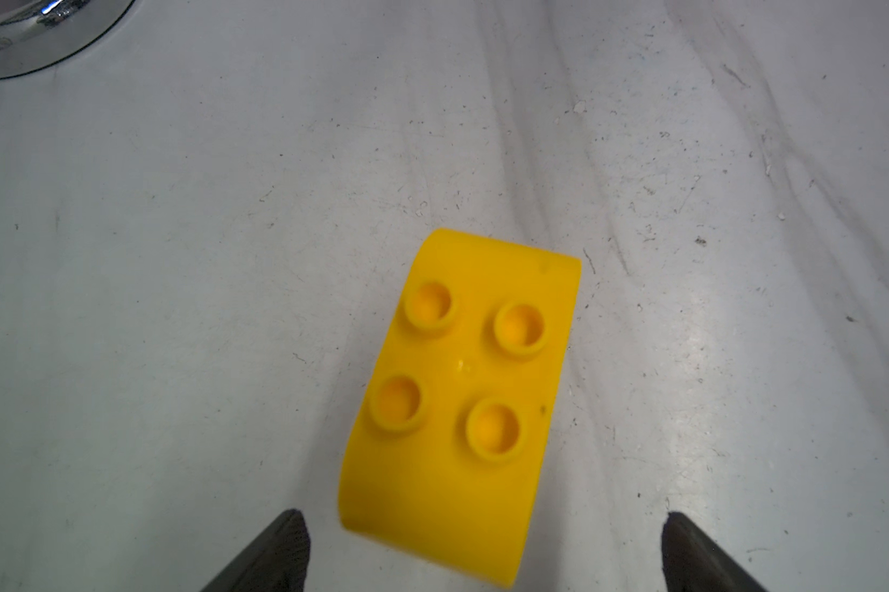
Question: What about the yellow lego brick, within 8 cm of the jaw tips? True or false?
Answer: True

